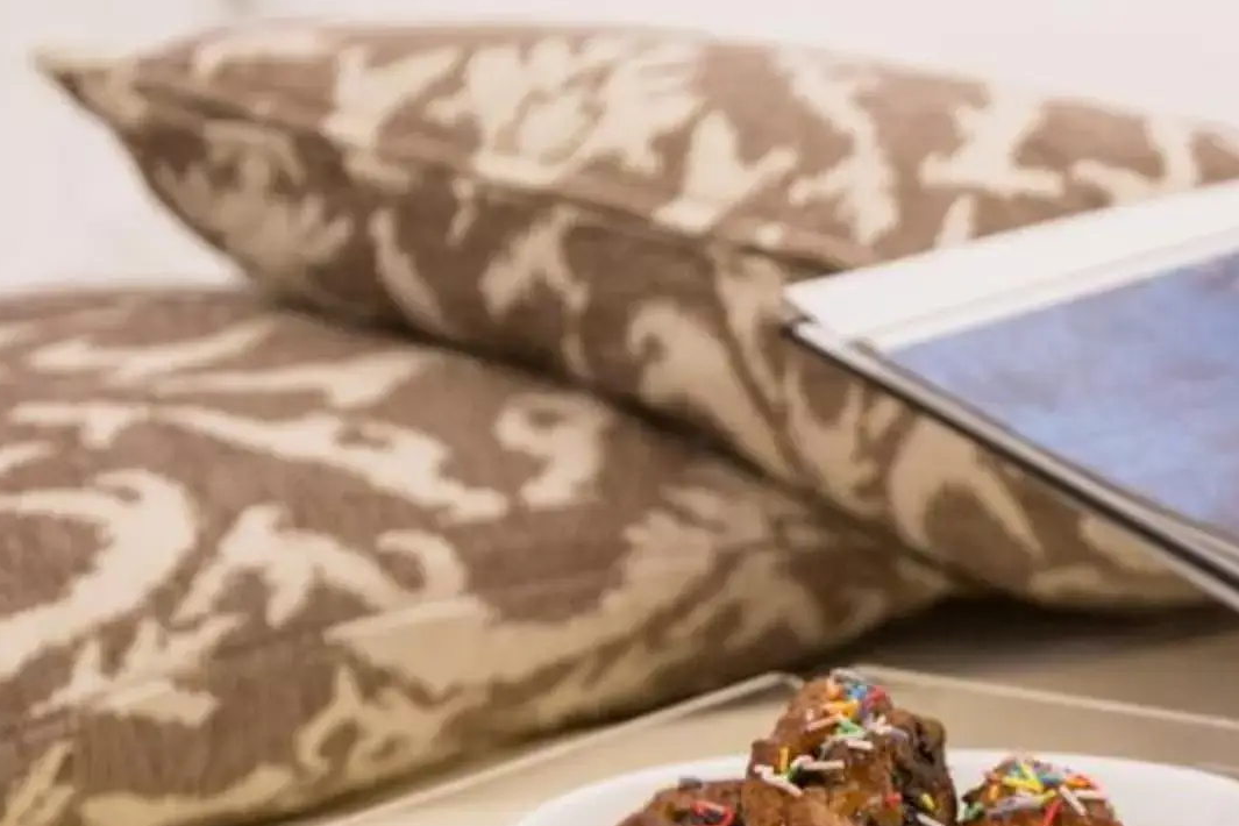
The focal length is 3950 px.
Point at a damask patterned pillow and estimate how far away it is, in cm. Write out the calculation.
Position in the image: (664, 235)
Opposite edges: (57, 68), (1188, 591)
Apparent size = sqrt((1188 - 57)**2 + (591 - 68)**2) = 1246 px
True size ~ 30.9 cm
Depth = focal length * true size / apparent size = 3950 * 30.9 / 1246 = 98.0 cm
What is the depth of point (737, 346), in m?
0.943
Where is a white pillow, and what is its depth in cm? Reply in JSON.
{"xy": [1104, 22], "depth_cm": 149.0}
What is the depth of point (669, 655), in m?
0.944
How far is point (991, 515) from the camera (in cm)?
92.9
